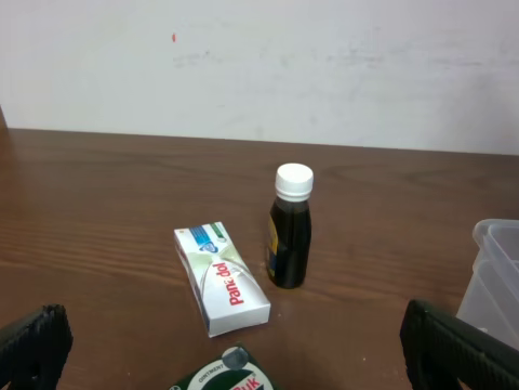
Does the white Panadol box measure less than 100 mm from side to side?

Yep.

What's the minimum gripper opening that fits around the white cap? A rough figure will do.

The white cap is roughly 28 mm across.

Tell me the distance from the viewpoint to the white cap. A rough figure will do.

Along the camera's viewing axis, the white cap is 276 mm out.

